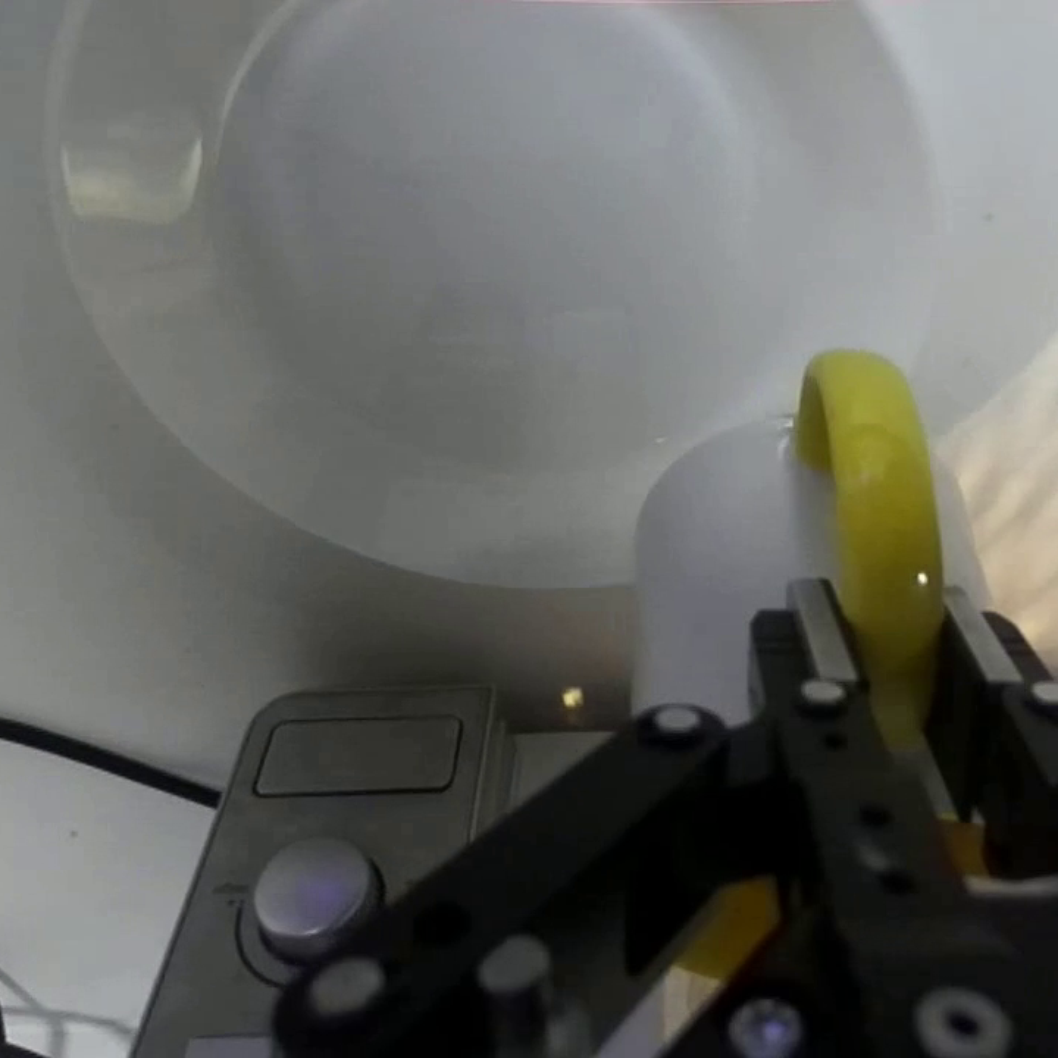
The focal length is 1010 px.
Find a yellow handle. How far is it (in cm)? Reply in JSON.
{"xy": [861, 443], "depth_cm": 15.8}
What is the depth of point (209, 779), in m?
0.387
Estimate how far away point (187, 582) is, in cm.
31.4
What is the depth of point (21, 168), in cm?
22.2
